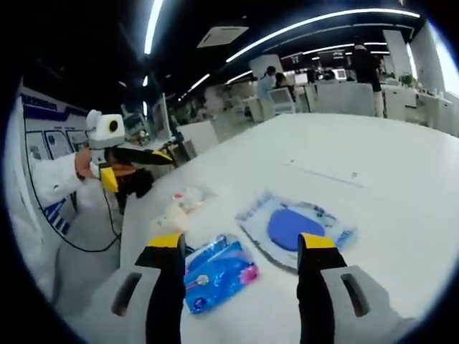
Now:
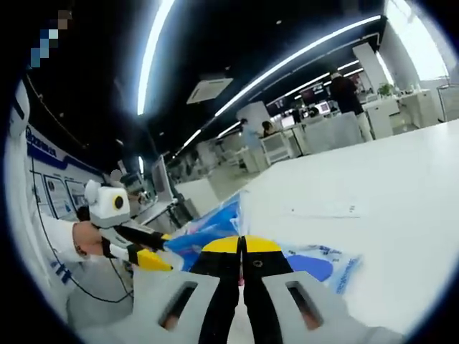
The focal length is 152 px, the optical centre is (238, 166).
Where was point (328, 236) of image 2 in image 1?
[325, 197]
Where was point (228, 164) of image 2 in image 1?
[233, 110]
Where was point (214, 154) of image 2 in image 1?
[220, 100]
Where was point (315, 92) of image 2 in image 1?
[335, 57]
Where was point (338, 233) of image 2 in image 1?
[335, 197]
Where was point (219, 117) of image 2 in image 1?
[229, 64]
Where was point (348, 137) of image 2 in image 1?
[361, 108]
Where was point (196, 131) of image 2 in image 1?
[205, 75]
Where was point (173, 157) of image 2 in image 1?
[179, 99]
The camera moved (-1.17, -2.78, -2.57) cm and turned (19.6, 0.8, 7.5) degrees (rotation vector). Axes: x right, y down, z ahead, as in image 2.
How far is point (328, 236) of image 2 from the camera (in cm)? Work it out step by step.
In image 1: (325, 197)
Lens distortion: too large to triangulate
Estimated depth: about 27.3 cm
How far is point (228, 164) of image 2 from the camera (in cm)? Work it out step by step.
In image 1: (233, 110)
Lens distortion: small
Corrected for the turn = (233, 110) rotated by (-19.6, -0.8, -7.5) degrees = (228, 165)
Disparity in y = 165 - 164 = 1 px, too small to triangulate
Estimated depth: about 513.1 cm
